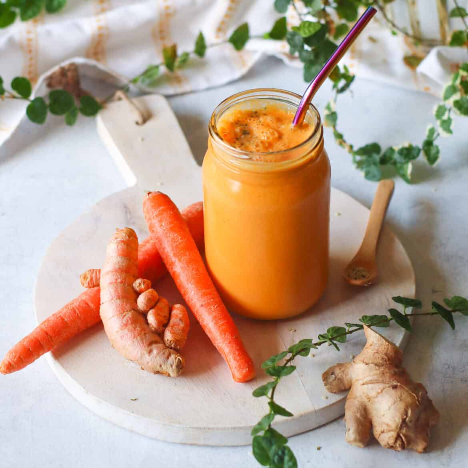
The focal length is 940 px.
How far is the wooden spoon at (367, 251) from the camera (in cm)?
69.1
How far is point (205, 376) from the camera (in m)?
0.633
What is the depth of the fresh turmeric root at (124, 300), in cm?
62.0
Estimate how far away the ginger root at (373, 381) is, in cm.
58.1
